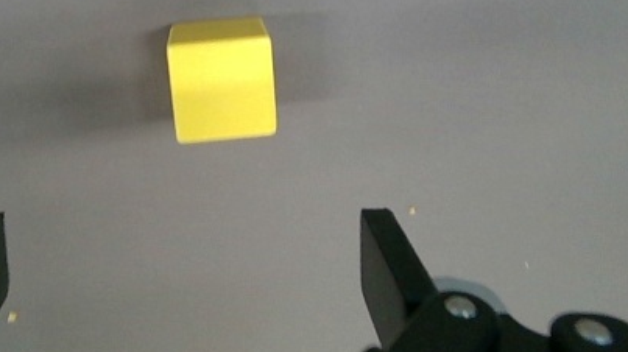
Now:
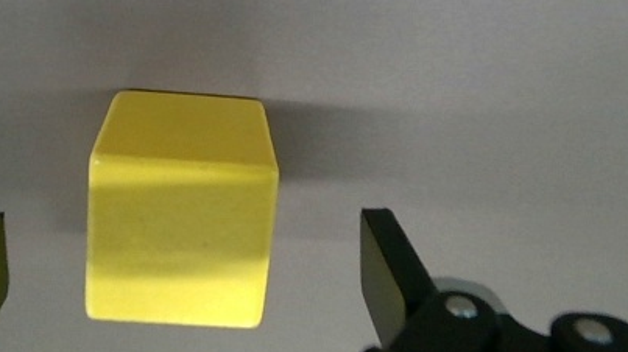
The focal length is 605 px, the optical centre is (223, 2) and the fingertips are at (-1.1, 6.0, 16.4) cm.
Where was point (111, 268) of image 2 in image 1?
[187, 107]
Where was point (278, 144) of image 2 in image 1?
[272, 34]
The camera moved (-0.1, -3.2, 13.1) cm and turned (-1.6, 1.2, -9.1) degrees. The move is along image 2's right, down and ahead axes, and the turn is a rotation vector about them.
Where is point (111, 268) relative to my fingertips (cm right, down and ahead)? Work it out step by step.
Same point in image 1: (187, 107)
Lens distortion: small
Without the rotation = (187, 107) rotated by (1.6, -1.2, 9.1) degrees = (160, 82)
Disparity in y = 82 − 268 = -186 px
Pixels from centre = 82 − 2 = 80 px
Depth = (focal length × move down − pixels from centre × move ahead) ÷ disparity = (605 × (-3.2) − 80 × 13.1) ÷ (-186) = (-1936 − 1048) ÷ (-186) = -2984 ÷ (-186) = 16.0 cm
Right of the camera = (x − centre x) × depth ÷ focal length = (111 − 223) × 16.0 ÷ 605 = -3.0 cm
Down from the camera = (y − centre y) × depth ÷ focal length = (268 − 2) × 16.0 ÷ 605 = 7.0 cm
From the fingertips = (right, down, depth) − fingertips = (-3.0, 7.0, 16.0) − (-1.1, 6.0, 16.4) = (-1.9, 1.0, -0.4) cm
If I closed now, would that point be between the fingertips? maybe
